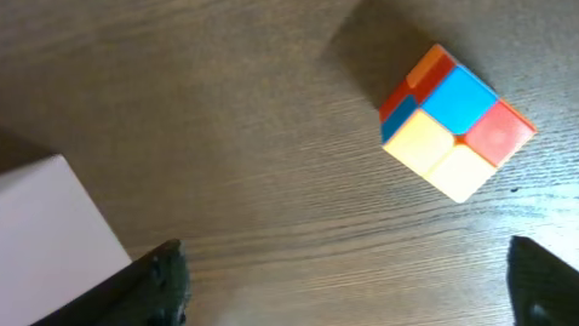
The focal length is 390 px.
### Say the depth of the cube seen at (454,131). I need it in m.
around 0.175 m

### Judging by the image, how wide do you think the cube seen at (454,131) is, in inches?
around 2.4 in

